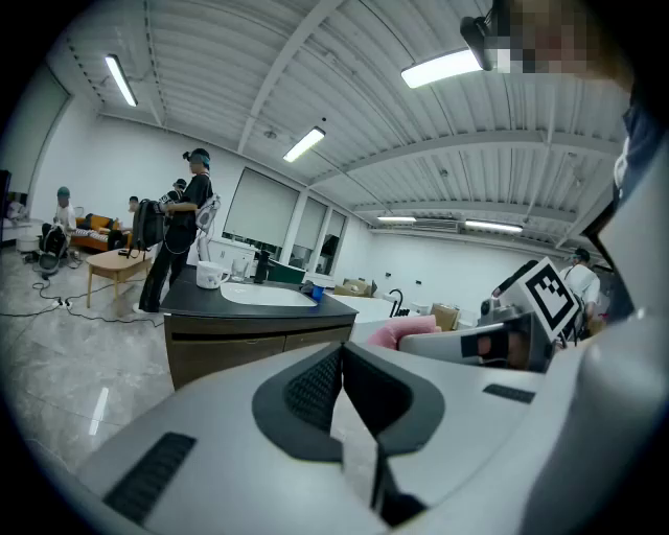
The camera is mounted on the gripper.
please estimate depth for the spot at pixel 323,200
=> 4.58 metres or so.
Using depth, how far is the spot at pixel 263,207 from the spot at pixel 433,246?
=> My estimate is 4.87 metres.
Let me know the depth of the spot at pixel 433,246.
=> Somewhere near 4.30 metres.
